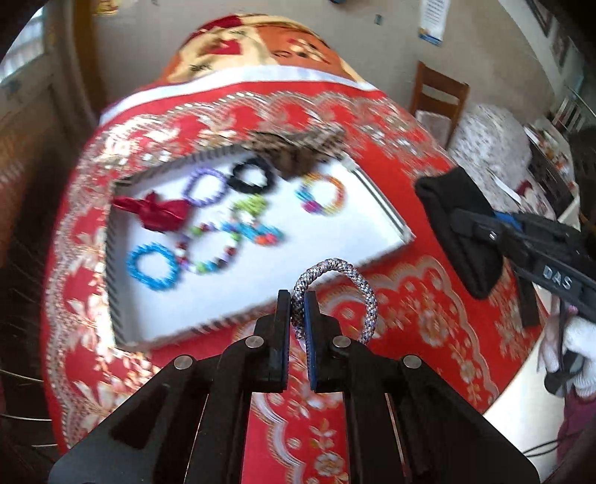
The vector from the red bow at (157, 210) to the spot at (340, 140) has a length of 25.8cm.
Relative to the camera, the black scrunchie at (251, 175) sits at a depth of 30.8cm.
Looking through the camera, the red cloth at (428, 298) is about 24.3cm away.
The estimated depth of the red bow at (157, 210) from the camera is 23.3cm.
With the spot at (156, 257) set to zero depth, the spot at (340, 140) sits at 7.2cm.
